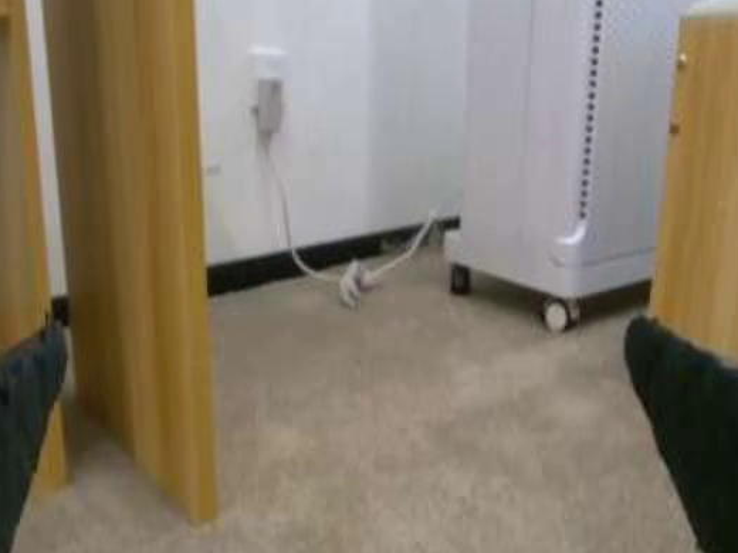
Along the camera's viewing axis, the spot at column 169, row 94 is 54.1 cm out.
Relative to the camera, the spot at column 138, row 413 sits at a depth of 65.6 cm.
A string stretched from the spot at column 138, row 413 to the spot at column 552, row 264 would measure 65.6 cm.
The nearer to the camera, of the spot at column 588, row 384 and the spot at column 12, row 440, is the spot at column 12, row 440.
